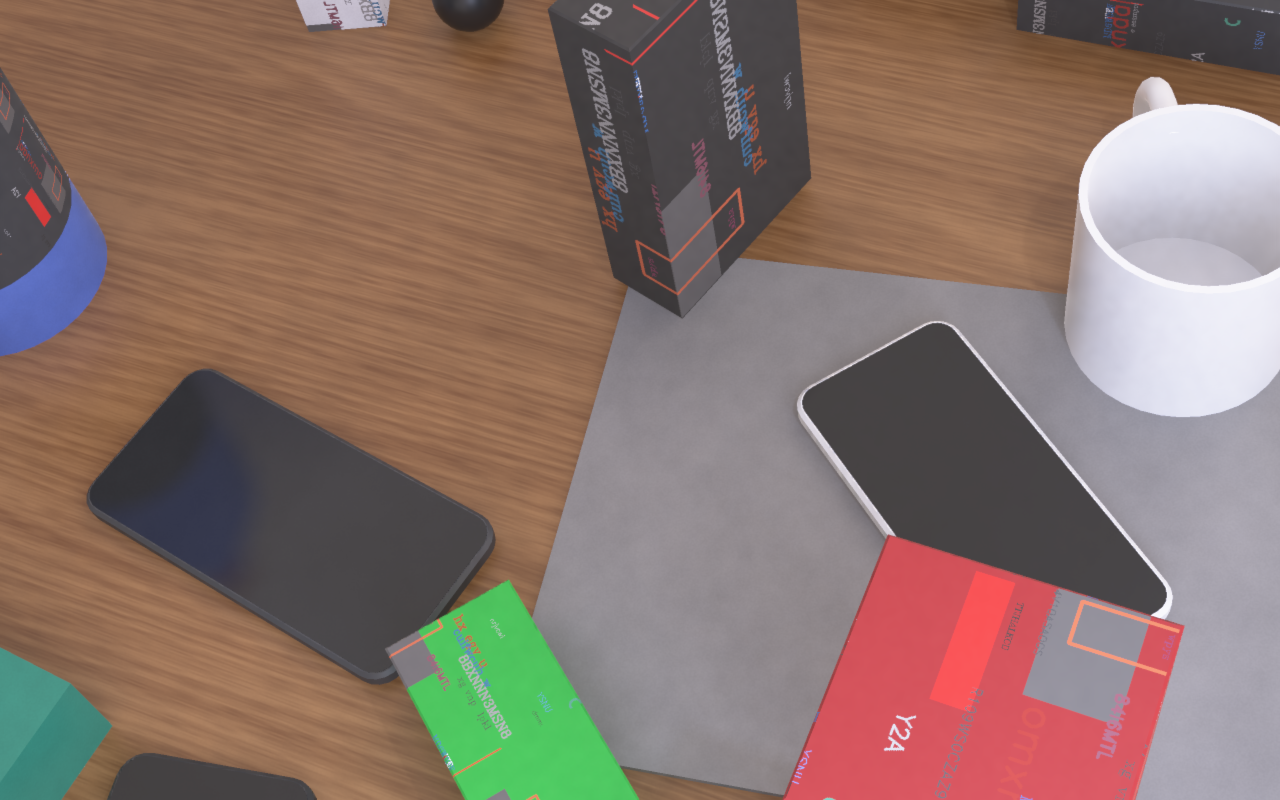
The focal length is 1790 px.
**What distance is the phone seen at (291, 522) from the camera at? Give it in inches.**
approximately 27.6 inches

**What is the distance between the camera and the box seen at (684, 131)? Give it in inches.**
approximately 26.0 inches

**What is the distance between the camera and the surface at (231, 71)? Give it in inches.**
approximately 33.5 inches

**Depth reading at the mug seen at (1187, 230)? Give it in inches.**
approximately 28.1 inches

**the camera and the surface at (116, 211) less than 50 inches apart? (Y/N)**
Y

**Along the viewing direction, how far away is the surface at (870, 635)? Give it in inches.**
approximately 16.8 inches

